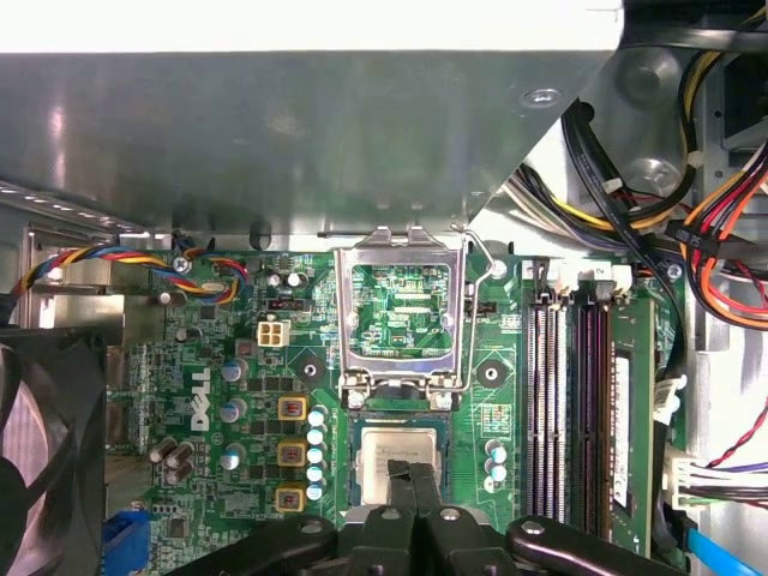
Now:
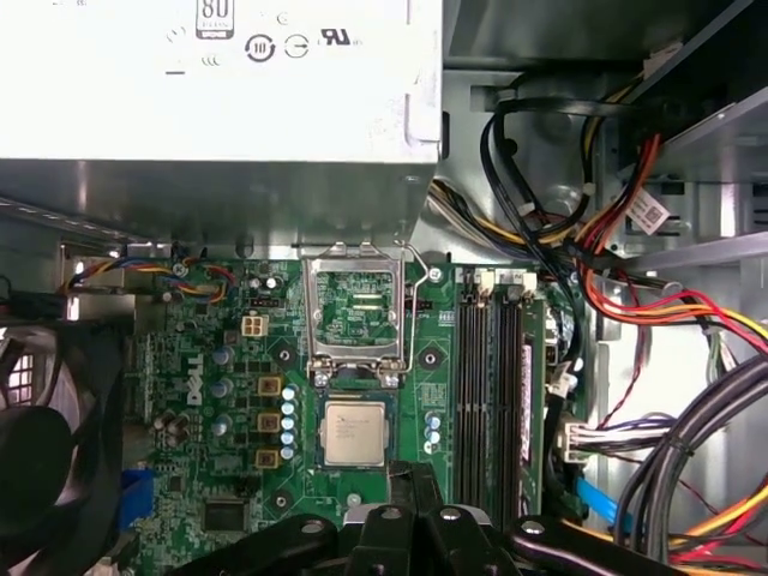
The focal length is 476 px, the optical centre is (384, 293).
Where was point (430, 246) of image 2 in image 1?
[489, 235]
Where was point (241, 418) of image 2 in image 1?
[257, 447]
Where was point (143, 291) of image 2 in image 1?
[136, 290]
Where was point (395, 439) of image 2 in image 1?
[448, 475]
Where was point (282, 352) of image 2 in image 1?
[307, 366]
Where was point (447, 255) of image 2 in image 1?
[508, 245]
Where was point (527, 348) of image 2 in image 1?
[620, 361]
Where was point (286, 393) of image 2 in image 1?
[312, 417]
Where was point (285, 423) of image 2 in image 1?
[311, 455]
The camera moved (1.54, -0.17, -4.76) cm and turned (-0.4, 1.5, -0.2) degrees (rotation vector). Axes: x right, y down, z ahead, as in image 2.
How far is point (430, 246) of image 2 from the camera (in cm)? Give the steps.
Match in image 1: (489, 235)
Lens distortion: small
Without the rotation = (489, 235) rotated by (0.4, -1.5, 0.2) degrees = (476, 232)
Parallax in x = 476 - 430 = 46 px
Pixels from centre = 476 - 384 = 92 px
Depth = (focal length * move right - pixels from centre * move ahead) / parallax = (476 * 1.54 - 92 * (-4.76)) / 46 = (733.04 - (-437.92)) / 46 = 1170.96 / 46 = 25.5 cm
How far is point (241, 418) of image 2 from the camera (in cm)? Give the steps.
Match in image 1: (257, 447)
Lens distortion: small
Without the rotation = (257, 447) rotated by (0.4, -1.5, 0.2) degrees = (243, 444)
Parallax in y = 444 - 418 = 26 px
Pixels from centre = 444 - 293 = 151 px
Depth = (focal length * move down - pixels from centre * move ahead) / parallax = (476 * (-0.17) - 151 * (-4.76)) / 26 = (-80.92 - (-718.76)) / 26 = 637.84 / 26 = 24.5 cm
